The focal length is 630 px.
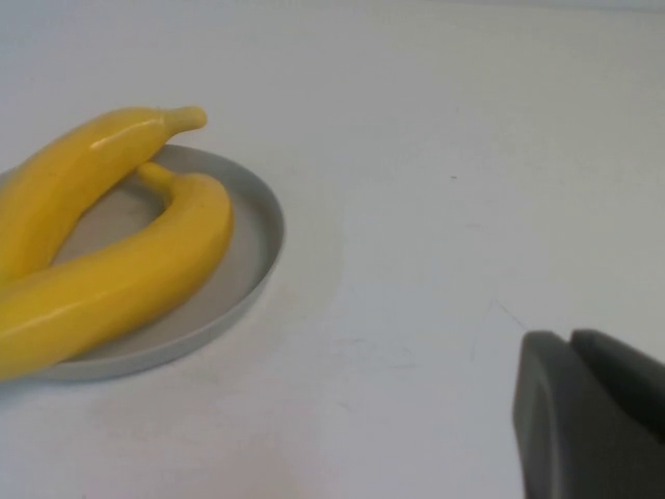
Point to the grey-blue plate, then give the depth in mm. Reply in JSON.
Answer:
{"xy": [255, 244], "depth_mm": 366}

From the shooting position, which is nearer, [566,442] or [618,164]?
[566,442]

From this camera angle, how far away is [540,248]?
14.95 inches

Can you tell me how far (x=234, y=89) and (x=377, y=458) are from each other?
0.38 metres

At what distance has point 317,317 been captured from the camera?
12.80 inches

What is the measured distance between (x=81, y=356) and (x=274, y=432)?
100mm

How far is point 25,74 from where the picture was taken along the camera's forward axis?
544mm

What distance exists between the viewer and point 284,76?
1.859 ft

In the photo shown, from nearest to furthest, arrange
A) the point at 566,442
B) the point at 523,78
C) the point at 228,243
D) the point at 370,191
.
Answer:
1. the point at 566,442
2. the point at 228,243
3. the point at 370,191
4. the point at 523,78

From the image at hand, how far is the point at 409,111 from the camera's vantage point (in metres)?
0.52

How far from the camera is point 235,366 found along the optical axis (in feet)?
0.97

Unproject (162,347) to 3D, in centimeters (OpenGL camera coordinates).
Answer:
(-7.7, -3.9, -28.9)

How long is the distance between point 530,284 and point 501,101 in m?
0.24

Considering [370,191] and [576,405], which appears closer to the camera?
[576,405]

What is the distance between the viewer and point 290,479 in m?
0.25

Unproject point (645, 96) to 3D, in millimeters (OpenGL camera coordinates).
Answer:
(280, 148, -565)

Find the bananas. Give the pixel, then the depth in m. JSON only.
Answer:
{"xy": [133, 272], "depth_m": 0.290}

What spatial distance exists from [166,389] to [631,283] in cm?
25.8

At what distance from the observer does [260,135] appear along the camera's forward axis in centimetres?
47.7
